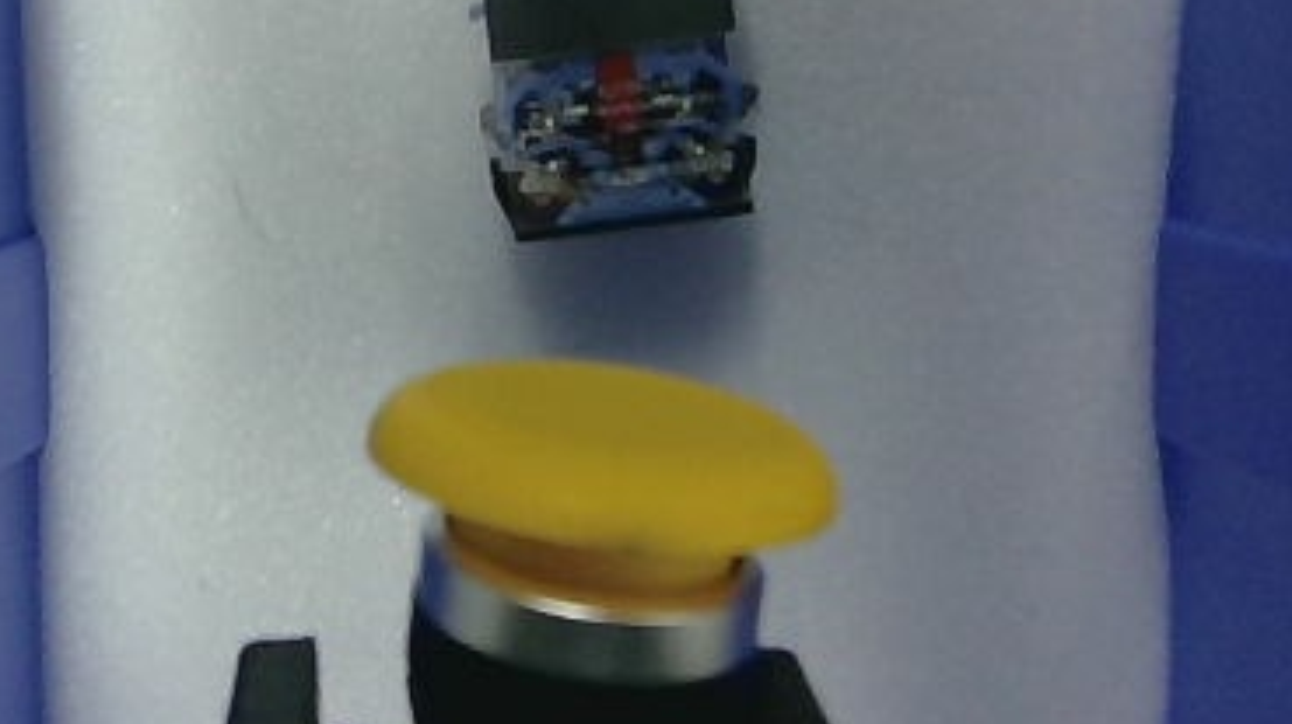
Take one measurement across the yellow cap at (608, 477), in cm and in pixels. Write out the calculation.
Real size ≈ 3.9 cm
Endpoints: (397, 477), (835, 477)
Apparent size = 835 - 397 = 438 px
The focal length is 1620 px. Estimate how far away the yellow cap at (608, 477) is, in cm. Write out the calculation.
Depth = focal length * real size / apparent size = 1620 * 3.9 / 438 = 14.4 cm
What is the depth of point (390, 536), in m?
0.252
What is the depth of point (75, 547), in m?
0.254
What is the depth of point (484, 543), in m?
0.143
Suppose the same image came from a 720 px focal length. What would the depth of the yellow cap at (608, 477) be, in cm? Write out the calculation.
Depth = focal length * real size / apparent size = 720 * 3.9 / 438 = 6.4 cm
